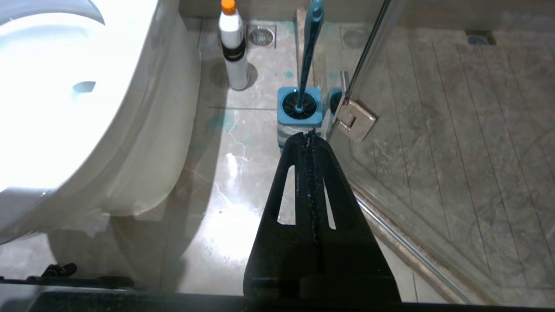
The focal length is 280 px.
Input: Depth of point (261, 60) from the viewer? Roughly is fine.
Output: Roughly 871 millimetres.
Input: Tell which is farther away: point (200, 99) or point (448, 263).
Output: The farther one is point (200, 99).
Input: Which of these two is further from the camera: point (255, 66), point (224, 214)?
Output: That's point (255, 66).
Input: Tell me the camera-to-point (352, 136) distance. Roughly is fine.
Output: Roughly 498 millimetres.
